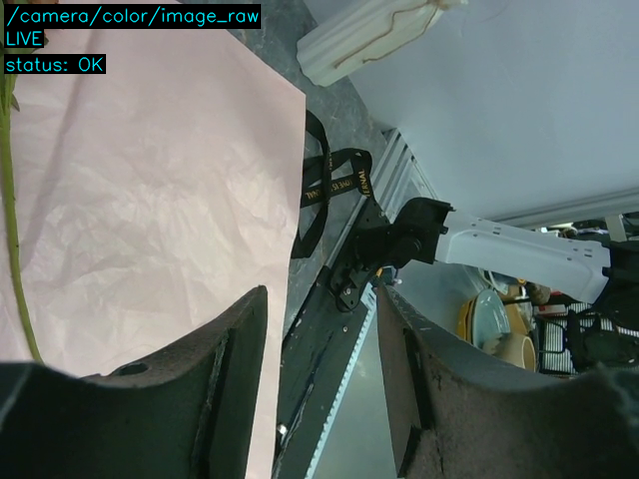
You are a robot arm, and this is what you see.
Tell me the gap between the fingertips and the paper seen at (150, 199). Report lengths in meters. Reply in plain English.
It measures 0.290 metres.
